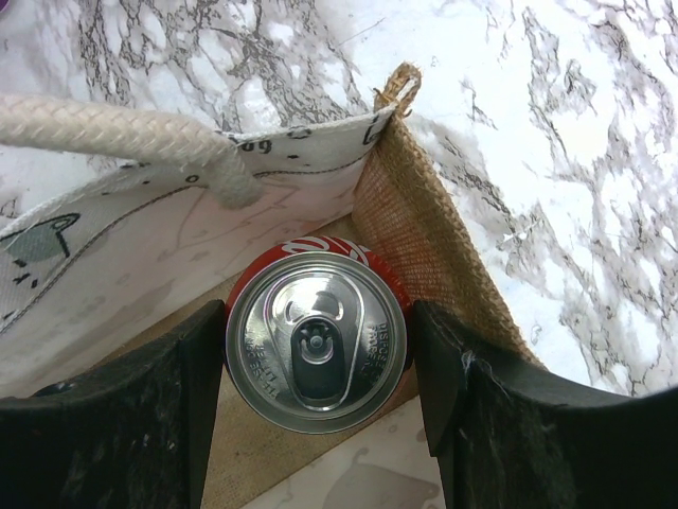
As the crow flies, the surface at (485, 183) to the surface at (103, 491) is 234 mm.
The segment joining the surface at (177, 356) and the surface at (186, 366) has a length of 6 mm.
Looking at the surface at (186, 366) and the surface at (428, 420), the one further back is the surface at (428, 420).
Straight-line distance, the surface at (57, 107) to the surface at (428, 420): 117 mm.
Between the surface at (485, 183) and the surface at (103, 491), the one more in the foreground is the surface at (103, 491).
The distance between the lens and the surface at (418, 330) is 132 mm.
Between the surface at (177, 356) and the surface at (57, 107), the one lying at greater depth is the surface at (177, 356).
